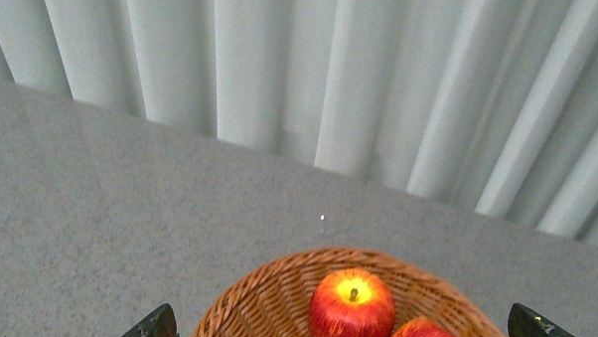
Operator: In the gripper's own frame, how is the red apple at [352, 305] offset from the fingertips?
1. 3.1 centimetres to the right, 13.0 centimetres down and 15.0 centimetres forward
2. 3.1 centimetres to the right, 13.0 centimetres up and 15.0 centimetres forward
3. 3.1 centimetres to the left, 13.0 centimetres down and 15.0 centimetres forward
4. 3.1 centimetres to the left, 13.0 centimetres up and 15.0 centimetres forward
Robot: 1
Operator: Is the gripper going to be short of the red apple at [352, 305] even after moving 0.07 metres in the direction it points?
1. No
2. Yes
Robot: 2
